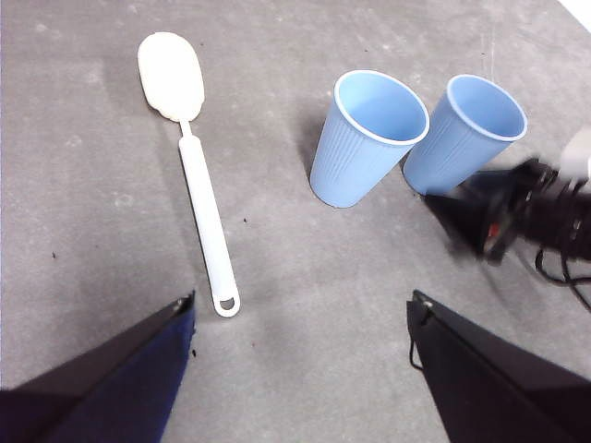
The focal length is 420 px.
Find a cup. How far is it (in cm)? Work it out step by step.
Pixel: (464, 134)
Edge pixels: (435, 107), (481, 167)
Size in pixels = √((481 - 435)² + (167 - 107)²) = 76 px
Real size ≈ 7.1 cm
Distance = focal length × real size / size in pixels = 420 × 7.1 / 76 = 39.2 cm
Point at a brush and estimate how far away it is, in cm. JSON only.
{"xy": [199, 197], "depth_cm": 34.6}
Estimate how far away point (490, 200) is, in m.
0.38
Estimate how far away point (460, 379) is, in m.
0.10
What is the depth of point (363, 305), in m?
0.36
